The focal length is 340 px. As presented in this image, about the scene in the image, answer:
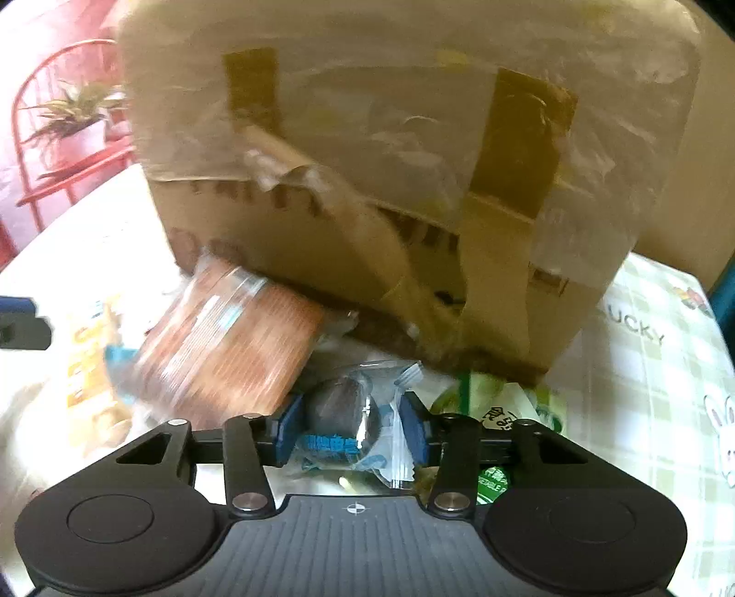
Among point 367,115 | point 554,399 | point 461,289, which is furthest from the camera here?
point 554,399

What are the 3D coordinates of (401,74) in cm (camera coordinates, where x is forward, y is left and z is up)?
(9.6, -1.6, 8.5)

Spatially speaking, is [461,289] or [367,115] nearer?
[367,115]

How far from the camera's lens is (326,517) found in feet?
0.18

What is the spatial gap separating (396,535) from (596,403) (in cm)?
21.9

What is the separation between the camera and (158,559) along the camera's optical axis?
37mm

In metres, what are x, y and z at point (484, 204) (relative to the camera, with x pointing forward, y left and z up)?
(0.120, -0.050, 0.044)

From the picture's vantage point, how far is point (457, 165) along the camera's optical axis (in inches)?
4.50

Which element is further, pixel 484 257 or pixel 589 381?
pixel 589 381

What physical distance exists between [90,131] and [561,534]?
1.06 metres

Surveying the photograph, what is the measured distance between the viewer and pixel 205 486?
149 mm

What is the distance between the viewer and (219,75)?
11.8cm

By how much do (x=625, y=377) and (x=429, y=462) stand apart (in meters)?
0.23

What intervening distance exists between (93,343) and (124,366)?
0.07 m

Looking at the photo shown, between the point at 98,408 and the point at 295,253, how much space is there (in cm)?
14.9

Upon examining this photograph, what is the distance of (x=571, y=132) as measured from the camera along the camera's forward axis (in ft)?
0.28

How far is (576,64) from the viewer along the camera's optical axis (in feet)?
0.22

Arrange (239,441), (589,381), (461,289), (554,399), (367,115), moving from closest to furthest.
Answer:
(239,441)
(367,115)
(461,289)
(554,399)
(589,381)

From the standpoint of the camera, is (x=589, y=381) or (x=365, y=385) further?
(x=589, y=381)

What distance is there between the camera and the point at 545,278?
13.1 centimetres

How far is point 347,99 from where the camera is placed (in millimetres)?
111

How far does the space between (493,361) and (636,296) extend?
0.24 metres

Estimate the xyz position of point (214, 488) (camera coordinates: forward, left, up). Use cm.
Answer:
(14.8, 7.0, -8.5)
